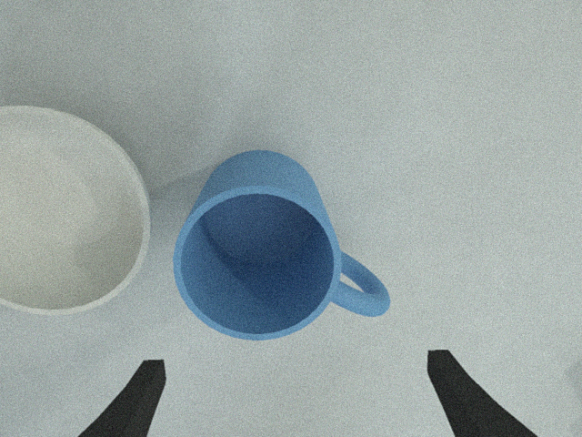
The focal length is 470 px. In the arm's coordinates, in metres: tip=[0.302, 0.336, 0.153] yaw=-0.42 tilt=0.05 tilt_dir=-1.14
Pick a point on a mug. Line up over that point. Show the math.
Mug: at (266, 252)
Spot straight below the gripper: (282, 222)
Gap right in the picture ≈ -0.010 m
Gap up in the picture ≈ -0.017 m
Picture right, in the arm's axes = (cos(yaw), sin(yaw)) = (cos(-0.42), sin(-0.42)) = (0.913, -0.408)
Picture up, in the arm's axes = (-sin(yaw), cos(yaw)) = (0.408, 0.913)
Move = gap right * picture right + gap up * picture up = -0.010 * (0.913, -0.408) + (-0.017) * (0.408, 0.913) = (-0.016, -0.011) m
New position = tip + move = (0.302, 0.336) + (-0.016, -0.011) = (0.286, 0.325) m
Length of the move = sqrt((-0.016)^2 + (-0.011)^2) = 0.019 m
Lined up already (within 0.02 m)? 0.019 < 0.02, so yes
